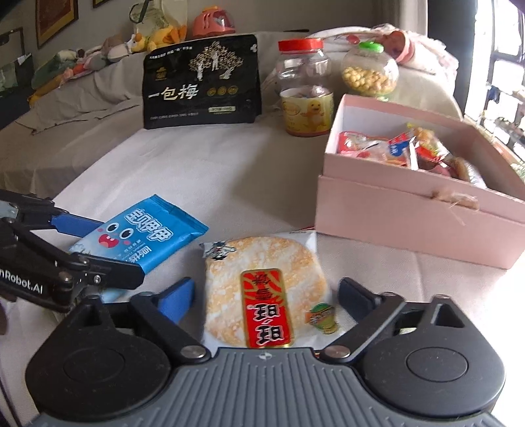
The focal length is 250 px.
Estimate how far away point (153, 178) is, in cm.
27.7
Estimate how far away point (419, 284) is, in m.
0.145
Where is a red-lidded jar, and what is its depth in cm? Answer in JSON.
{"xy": [303, 67], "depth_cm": 29.1}
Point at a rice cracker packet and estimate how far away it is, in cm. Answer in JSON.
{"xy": [268, 294], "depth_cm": 13.6}
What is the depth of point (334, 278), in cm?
16.0
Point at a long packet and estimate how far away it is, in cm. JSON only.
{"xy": [144, 235], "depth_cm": 18.3}
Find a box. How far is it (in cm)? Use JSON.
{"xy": [378, 203], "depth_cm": 15.4}
